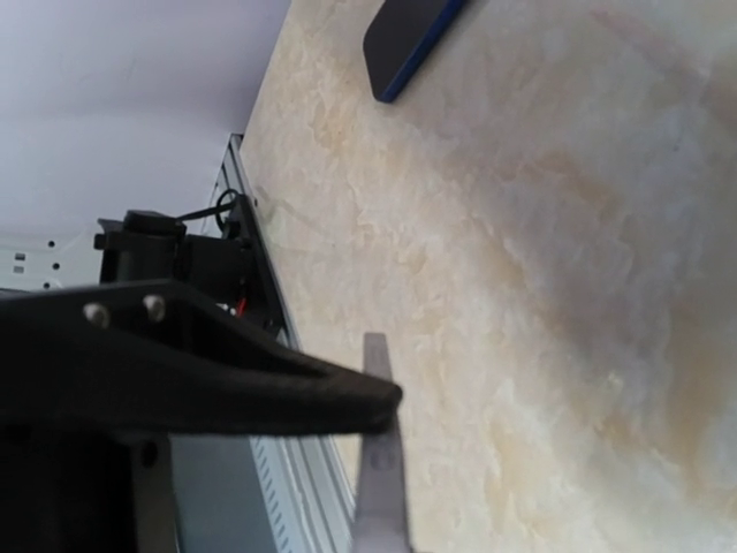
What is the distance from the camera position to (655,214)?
195mm

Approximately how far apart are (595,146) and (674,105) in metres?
0.037

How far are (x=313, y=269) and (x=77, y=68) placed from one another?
377mm

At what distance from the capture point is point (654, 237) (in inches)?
7.64

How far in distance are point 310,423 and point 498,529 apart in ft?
0.584

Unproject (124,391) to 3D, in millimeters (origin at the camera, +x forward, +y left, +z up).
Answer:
(95, 40, -19)

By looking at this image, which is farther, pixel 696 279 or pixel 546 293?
pixel 546 293

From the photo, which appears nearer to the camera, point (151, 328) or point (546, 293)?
point (151, 328)

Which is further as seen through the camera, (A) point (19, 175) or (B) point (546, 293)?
(A) point (19, 175)

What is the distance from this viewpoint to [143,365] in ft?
0.322

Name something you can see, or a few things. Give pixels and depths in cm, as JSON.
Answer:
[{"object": "phone", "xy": [380, 484], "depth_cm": 8.9}]

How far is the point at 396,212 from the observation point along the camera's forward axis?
1.143 ft

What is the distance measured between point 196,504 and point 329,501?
35.7cm

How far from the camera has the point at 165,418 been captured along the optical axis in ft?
0.310

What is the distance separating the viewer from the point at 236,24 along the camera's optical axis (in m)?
0.599

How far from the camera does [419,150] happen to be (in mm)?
334

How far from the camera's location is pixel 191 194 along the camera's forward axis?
75.7 cm

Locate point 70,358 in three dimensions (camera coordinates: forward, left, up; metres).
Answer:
(0.095, 0.051, -0.014)
